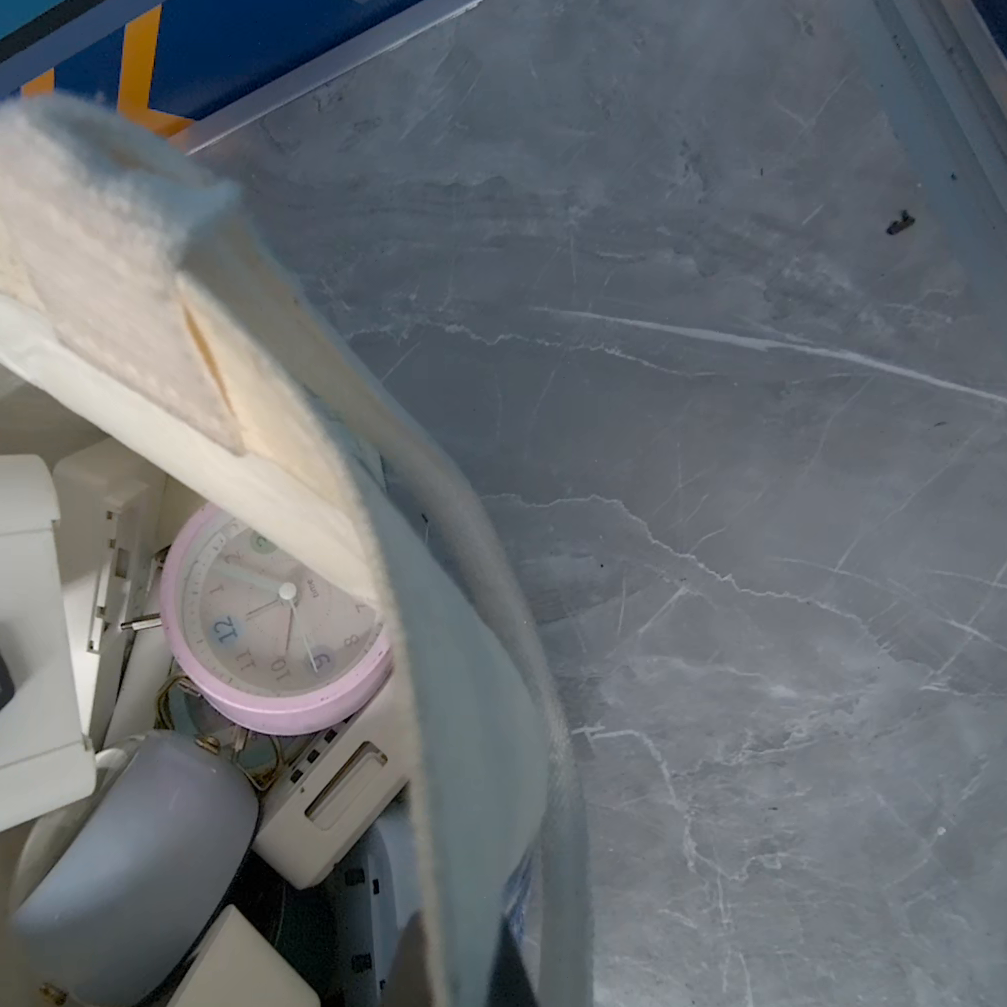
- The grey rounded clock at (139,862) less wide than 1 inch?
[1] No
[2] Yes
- 1
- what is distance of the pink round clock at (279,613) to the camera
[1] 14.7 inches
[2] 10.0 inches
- 2
